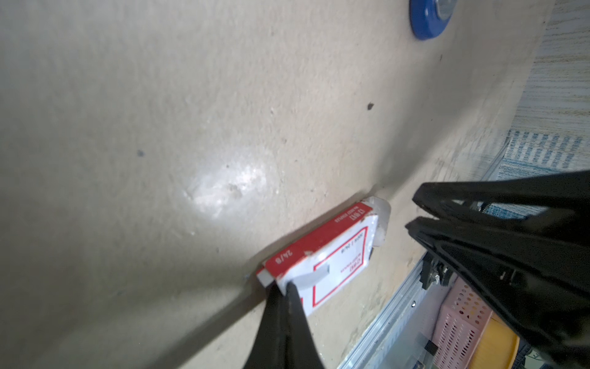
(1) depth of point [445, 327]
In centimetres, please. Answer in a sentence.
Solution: From where the picture was taken, point [445, 327] is about 55.4 cm away.
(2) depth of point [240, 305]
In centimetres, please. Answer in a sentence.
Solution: From where the picture was taken, point [240, 305] is about 9.1 cm away.
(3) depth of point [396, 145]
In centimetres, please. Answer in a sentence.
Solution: From where the picture was taken, point [396, 145] is about 13.6 cm away.
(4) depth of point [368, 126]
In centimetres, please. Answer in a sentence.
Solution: From where the picture was taken, point [368, 126] is about 11.0 cm away.
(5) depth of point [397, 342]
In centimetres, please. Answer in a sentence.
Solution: From where the picture was taken, point [397, 342] is about 32.2 cm away.
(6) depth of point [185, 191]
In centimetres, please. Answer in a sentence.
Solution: From where the picture was taken, point [185, 191] is about 6.2 cm away.
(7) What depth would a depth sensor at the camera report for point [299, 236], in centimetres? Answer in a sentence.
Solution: Point [299, 236] lies at roughly 10.2 cm from the camera.
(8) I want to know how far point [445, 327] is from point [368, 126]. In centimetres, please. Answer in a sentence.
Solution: In the real scene, point [445, 327] and point [368, 126] are separated by 71.5 cm, point to point.
